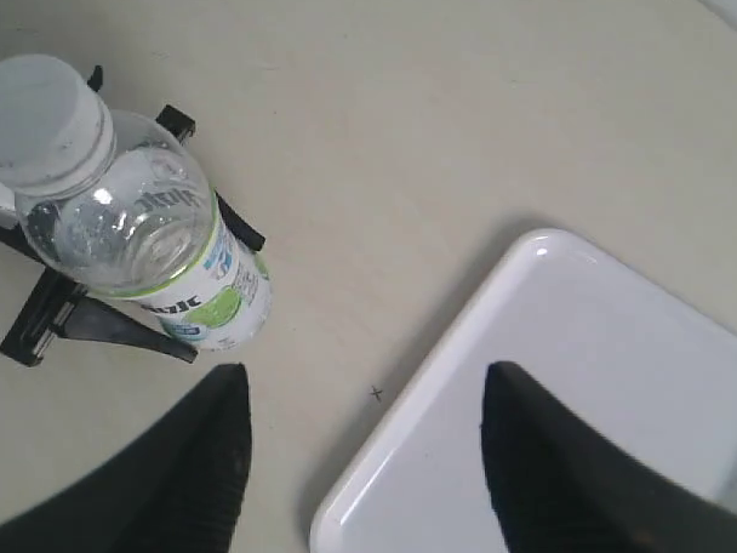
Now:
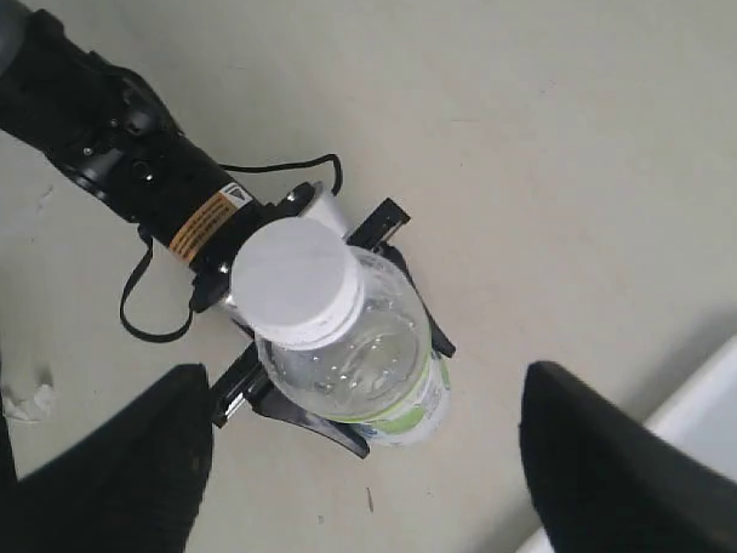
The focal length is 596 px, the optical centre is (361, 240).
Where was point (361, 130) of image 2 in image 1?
[169, 79]
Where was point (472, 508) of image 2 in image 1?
[306, 428]
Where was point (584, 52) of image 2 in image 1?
out of view
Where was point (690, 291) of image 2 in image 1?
[482, 205]
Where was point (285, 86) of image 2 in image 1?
[81, 38]
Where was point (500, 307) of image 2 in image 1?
[320, 240]
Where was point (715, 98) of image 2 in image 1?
[496, 28]
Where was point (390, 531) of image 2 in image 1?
hidden
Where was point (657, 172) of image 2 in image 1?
[450, 100]
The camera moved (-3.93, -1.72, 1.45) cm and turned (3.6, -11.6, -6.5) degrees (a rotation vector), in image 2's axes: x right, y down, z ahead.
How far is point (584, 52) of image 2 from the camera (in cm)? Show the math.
Match in image 1: out of view, so can't triangulate
Estimated depth ≈ 47.5 cm
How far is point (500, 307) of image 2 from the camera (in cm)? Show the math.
Match in image 1: (320, 240)
Lens distortion: small
Corrected for the turn = (320, 240) rotated by (-3.6, 11.6, 6.5) degrees = (439, 280)
Parallax in x = 439 - 500 = -61 px
Pixels from centre = 439 - 361 = 78 px
Depth = (focal length · move right - pixels from centre · move ahead) / parallax = (596 · (-3.93) - 78 · 1.45) / (-61) = (-2342.28 - 113.1) / (-61) = -2455.38 / (-61) = 40.3 cm
